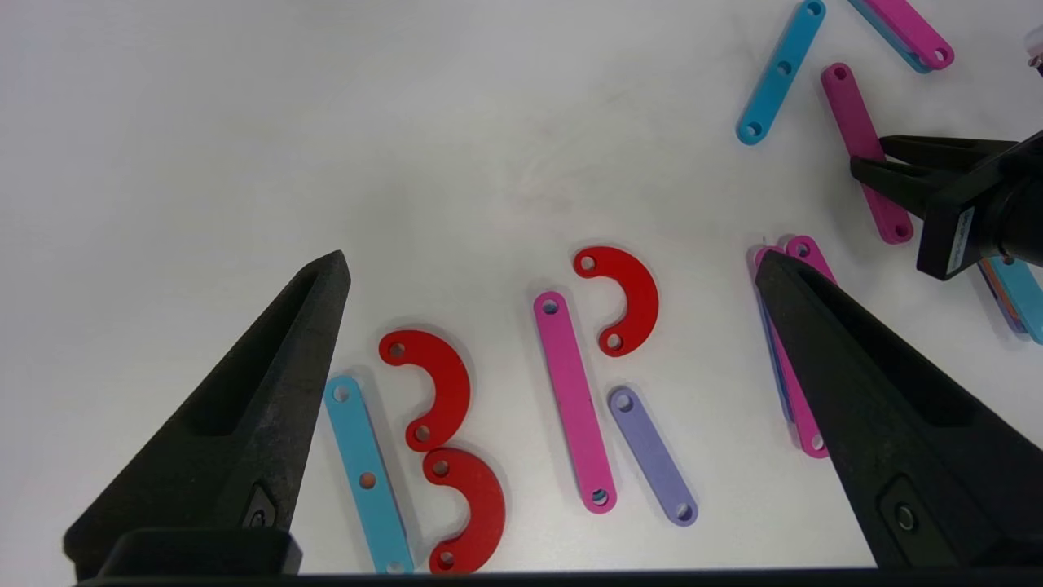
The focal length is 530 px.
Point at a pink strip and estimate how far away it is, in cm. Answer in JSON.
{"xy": [563, 357], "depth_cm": 31.3}
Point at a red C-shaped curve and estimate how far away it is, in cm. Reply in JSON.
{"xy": [411, 347], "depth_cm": 30.9}
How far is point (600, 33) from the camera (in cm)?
35.5
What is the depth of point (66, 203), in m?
0.319
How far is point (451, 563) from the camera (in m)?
0.294
